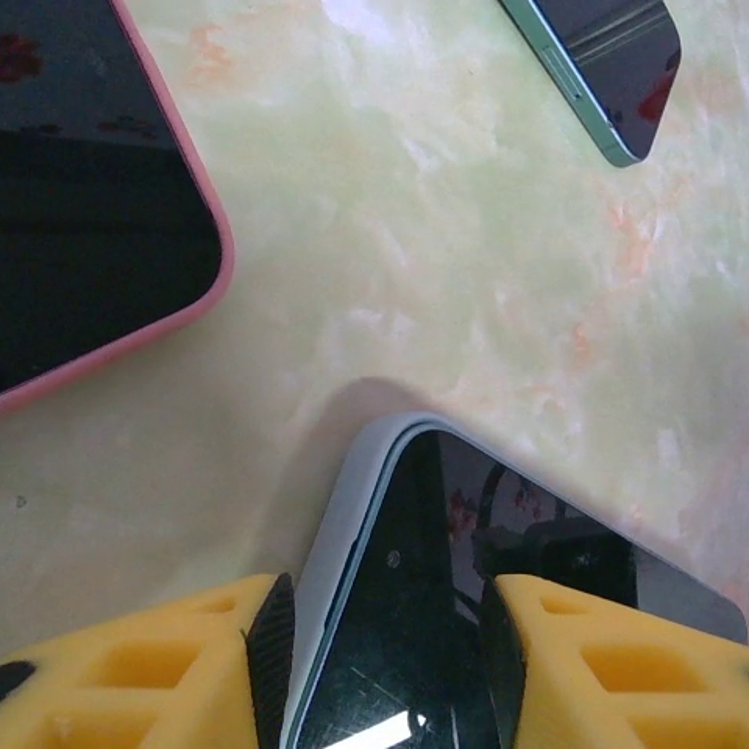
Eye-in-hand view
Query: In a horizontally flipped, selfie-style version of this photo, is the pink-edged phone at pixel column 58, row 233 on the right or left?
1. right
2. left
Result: 1
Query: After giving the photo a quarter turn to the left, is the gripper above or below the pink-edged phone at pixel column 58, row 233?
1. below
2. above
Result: 2
